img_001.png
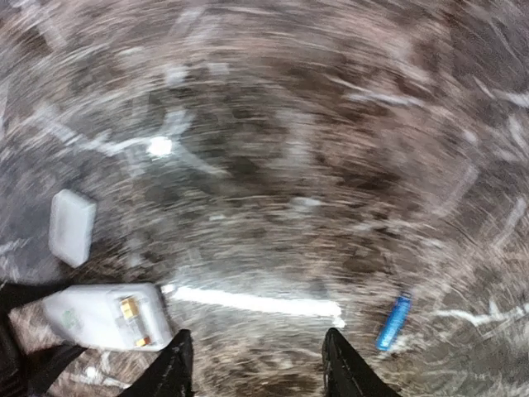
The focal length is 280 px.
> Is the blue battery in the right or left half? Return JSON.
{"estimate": "right"}
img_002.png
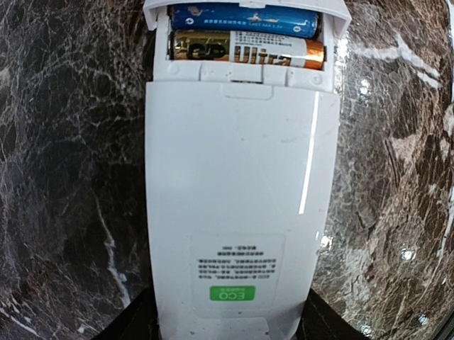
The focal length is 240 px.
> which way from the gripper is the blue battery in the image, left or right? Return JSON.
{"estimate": "right"}
